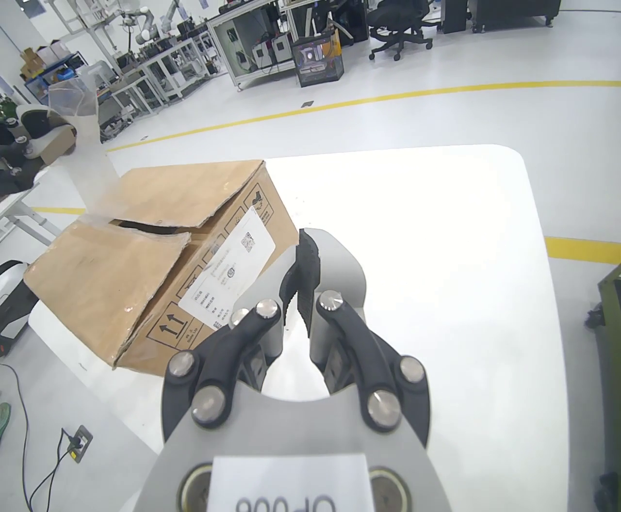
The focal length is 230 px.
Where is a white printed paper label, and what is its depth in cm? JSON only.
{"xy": [227, 264], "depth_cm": 24.6}
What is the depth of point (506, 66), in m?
1.594
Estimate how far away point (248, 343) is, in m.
0.074
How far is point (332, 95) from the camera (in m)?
2.152
